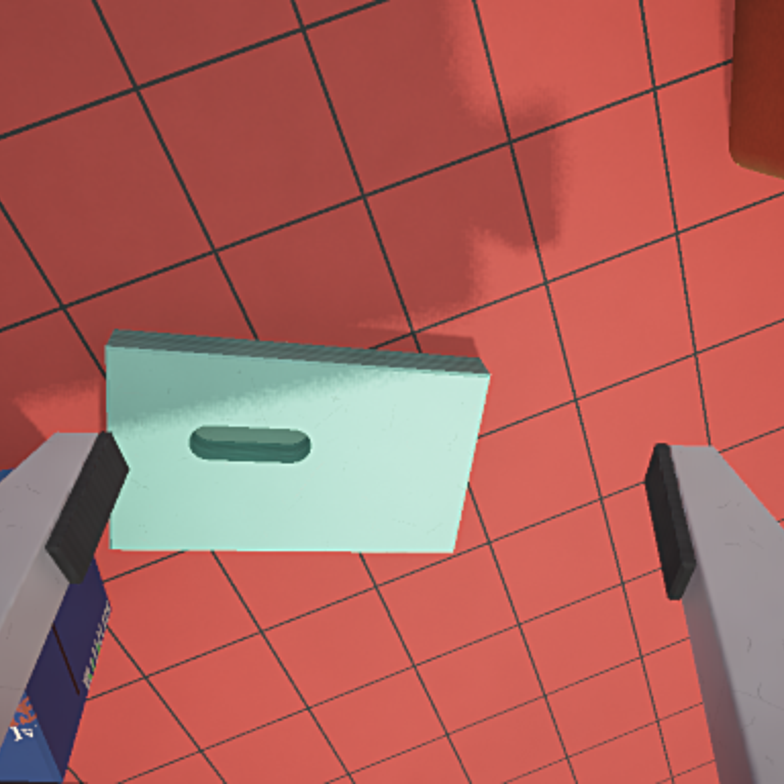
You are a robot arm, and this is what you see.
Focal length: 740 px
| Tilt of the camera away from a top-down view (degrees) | 27 |
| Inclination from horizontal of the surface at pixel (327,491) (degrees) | 0 |
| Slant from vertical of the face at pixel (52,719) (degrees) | 0 |
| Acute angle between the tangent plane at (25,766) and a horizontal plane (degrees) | 0 |
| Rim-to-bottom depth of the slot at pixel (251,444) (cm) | 0.7 |
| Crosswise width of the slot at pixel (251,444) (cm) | 0.7 |
